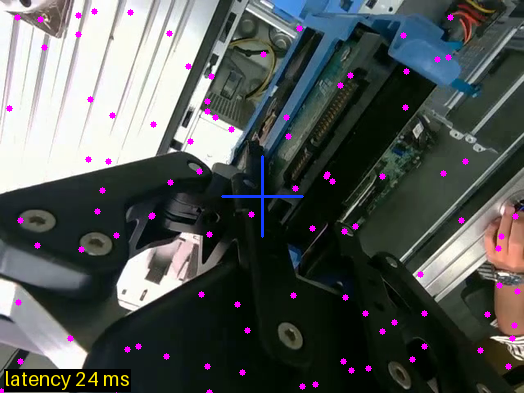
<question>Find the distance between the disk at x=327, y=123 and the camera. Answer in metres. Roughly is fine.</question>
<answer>It's about 0.11m away.</answer>
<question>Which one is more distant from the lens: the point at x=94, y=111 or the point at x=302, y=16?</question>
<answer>The more distant is the point at x=94, y=111.</answer>
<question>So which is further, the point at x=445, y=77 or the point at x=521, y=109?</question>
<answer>It's the point at x=521, y=109.</answer>
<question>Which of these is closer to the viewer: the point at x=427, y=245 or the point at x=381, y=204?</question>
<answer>Pretty sure it's the point at x=427, y=245.</answer>
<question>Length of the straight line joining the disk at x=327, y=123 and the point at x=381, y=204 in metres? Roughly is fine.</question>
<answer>It's about 0.48m.</answer>
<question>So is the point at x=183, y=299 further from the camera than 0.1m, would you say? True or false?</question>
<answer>False.</answer>
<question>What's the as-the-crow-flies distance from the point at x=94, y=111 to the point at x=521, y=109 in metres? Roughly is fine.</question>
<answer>Approximately 0.57m.</answer>
